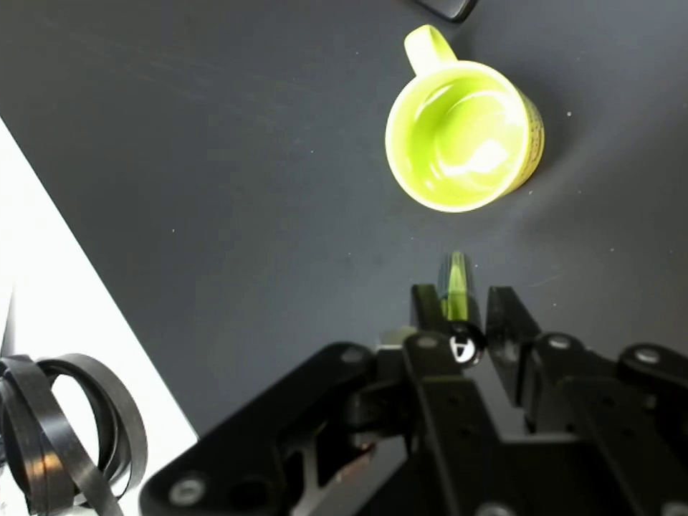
Relative to the spot at (x=271, y=472), how far back does the spot at (x=501, y=202) sit, in m? -> Roughly 0.310 m
Estimate the camera's range to the spot at (x=236, y=269). Answer in m. -> Roughly 0.527 m
Camera-to-spot at (x=475, y=213) range, in m? -> Roughly 0.408 m
